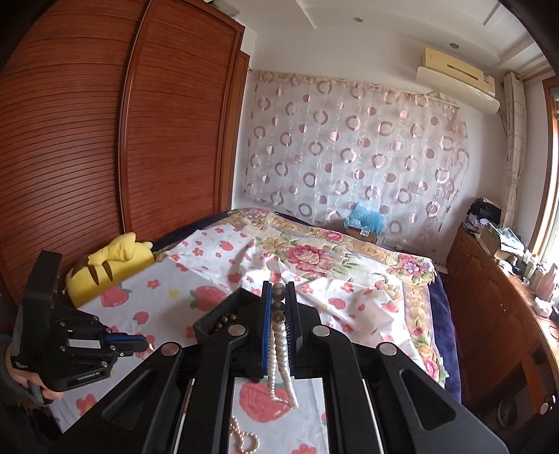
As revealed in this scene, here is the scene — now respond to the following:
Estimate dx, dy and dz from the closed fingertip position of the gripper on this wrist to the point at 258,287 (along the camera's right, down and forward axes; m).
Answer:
(-0.084, 0.175, 0.724)

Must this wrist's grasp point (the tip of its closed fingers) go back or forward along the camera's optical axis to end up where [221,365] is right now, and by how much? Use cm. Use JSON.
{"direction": "back", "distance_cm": 7.0}

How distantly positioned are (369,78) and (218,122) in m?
1.497

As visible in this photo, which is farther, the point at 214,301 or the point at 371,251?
the point at 371,251

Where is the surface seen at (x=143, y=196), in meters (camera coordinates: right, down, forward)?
(-0.656, -0.187, 0.886)

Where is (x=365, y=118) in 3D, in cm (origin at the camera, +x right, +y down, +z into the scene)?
(80.2, -107.9, 166.2)

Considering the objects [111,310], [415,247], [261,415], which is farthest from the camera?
[415,247]

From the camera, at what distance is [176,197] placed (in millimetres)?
1100

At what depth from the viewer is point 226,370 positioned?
0.192 ft

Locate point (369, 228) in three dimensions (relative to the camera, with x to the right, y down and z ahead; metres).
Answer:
(0.839, -0.066, 1.881)

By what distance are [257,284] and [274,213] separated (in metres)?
0.822

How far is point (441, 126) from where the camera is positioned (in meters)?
1.346

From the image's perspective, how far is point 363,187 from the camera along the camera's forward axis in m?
1.931

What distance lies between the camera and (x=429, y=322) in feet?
2.472

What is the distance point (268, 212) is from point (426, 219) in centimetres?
148.5

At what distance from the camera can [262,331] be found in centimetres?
7.9

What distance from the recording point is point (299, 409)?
0.780 ft

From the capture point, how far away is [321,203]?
7.007ft

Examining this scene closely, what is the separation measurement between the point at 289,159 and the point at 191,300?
1.940 meters

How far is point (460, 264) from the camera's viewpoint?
140.3 centimetres

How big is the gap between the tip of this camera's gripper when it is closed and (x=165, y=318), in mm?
344

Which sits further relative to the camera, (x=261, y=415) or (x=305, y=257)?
(x=305, y=257)

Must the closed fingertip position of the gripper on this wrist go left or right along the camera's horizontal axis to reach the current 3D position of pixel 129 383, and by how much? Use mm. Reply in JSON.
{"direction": "left", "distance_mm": 49}

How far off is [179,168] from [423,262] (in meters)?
1.578

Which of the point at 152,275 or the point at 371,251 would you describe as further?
the point at 371,251

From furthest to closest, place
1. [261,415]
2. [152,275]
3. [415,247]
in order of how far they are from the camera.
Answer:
[415,247] > [152,275] > [261,415]

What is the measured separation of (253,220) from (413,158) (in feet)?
5.032
